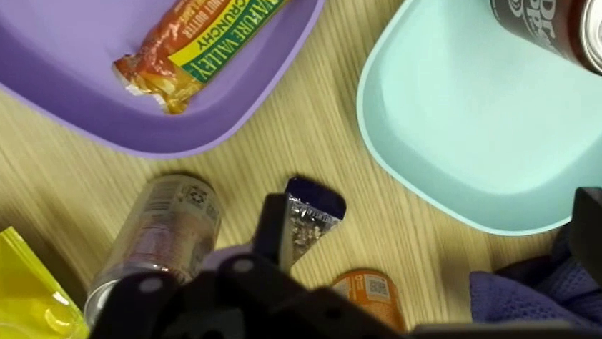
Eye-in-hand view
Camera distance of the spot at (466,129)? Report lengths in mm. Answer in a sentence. The range from the camera to the spot at (466,129) is 335mm.
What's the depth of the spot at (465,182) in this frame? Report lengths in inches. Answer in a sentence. The depth of the spot at (465,182) is 13.9in.
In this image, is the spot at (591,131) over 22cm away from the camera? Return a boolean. true
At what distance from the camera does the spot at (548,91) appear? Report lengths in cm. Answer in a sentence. The distance between the lens and the spot at (548,91) is 32.4cm.
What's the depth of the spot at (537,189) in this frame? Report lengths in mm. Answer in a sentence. In this image, the depth of the spot at (537,189) is roughly 354mm.
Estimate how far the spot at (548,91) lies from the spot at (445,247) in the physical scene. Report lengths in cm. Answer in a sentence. The distance of the spot at (445,247) from the spot at (548,91) is about 13.3cm.
